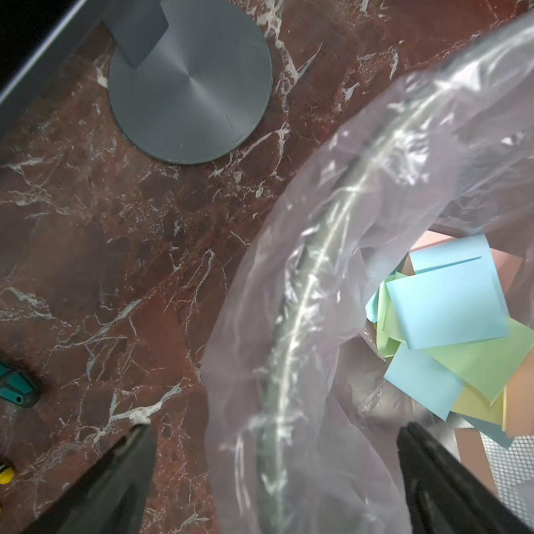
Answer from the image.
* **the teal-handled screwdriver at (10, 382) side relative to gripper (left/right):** Left
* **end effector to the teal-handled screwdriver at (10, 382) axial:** 17 centimeters
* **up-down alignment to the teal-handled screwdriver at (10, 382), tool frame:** 16 centimeters down
